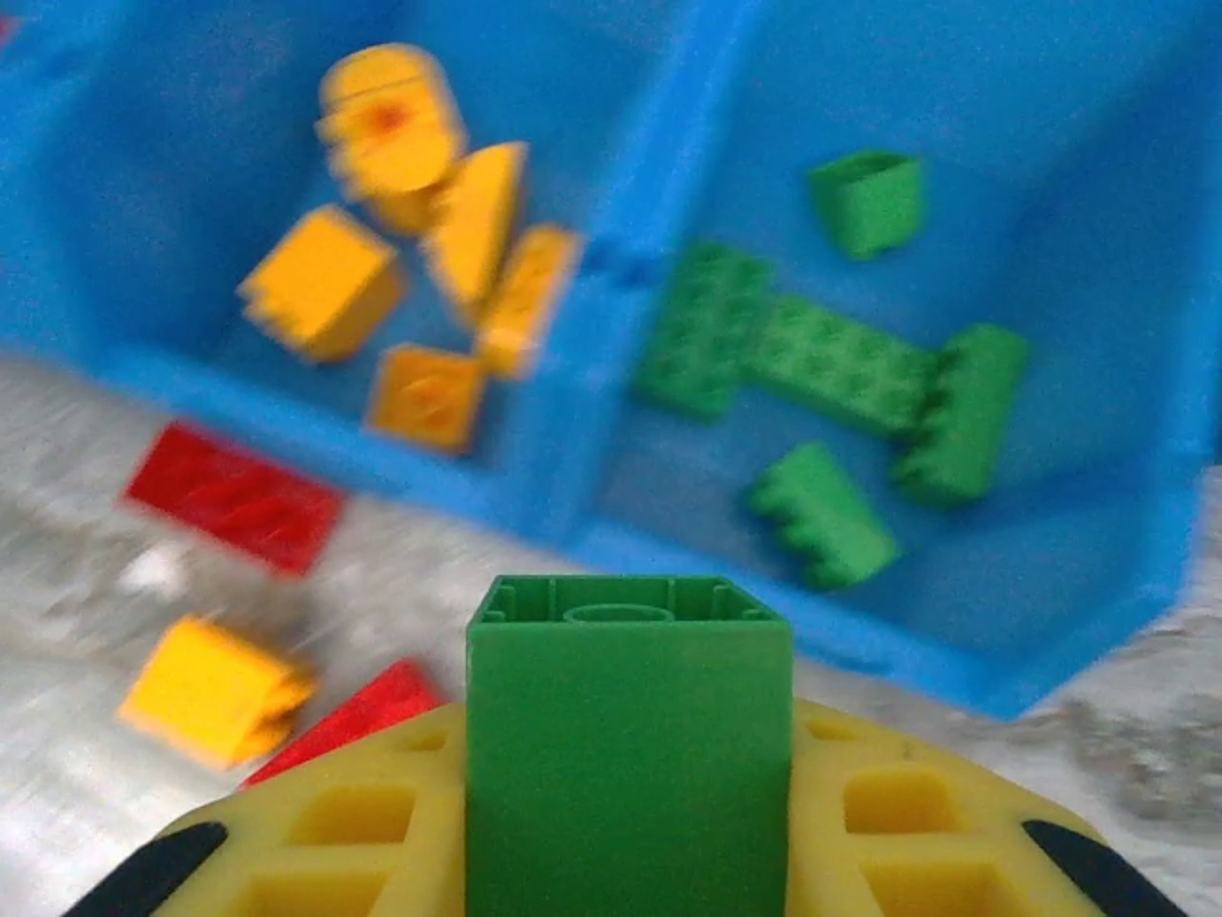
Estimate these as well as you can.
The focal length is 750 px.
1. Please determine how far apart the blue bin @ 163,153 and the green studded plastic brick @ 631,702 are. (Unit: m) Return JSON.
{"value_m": 0.230}
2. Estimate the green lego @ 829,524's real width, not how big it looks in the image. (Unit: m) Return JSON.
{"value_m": 0.029}
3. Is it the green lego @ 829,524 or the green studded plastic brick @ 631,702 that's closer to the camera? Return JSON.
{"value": "green studded plastic brick"}
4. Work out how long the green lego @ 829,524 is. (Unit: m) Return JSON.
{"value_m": 0.047}
